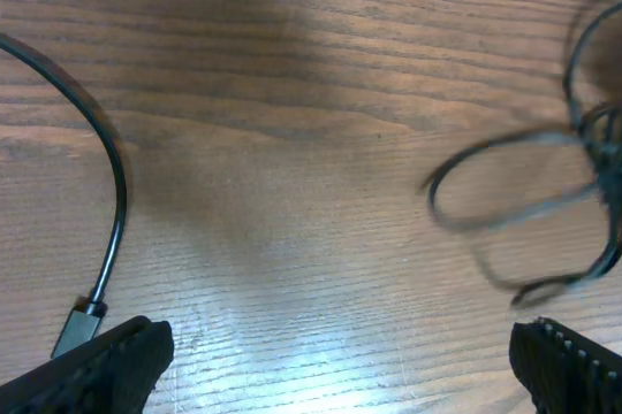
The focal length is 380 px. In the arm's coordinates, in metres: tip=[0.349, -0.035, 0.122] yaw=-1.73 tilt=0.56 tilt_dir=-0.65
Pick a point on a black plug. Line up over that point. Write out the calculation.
Black plug: pixel (85, 316)
Where the gripper would land: (278, 270)
Offset right in the image ≈ -0.098 m
Offset up in the image ≈ -0.021 m
Image right, in the arm's axes = (cos(yaw), sin(yaw)) = (cos(-1.73), sin(-1.73)) = (-0.159, -0.987)
Image up, in the arm's axes = (-sin(yaw), cos(yaw)) = (0.987, -0.159)
Move = offset right × image right + offset up × image up = -0.098 × (-0.159, -0.987) + (-0.021) × (0.987, -0.159) = (-0.005, 0.100) m
Target = tip + move = (0.349, -0.035) + (-0.005, 0.100) = (0.344, 0.065) m
Length of the move = √((-0.005)² + 0.100²) = 0.100 m
Lined up before moving (within 0.02 m)? 0.100 ≥ 0.02, so no
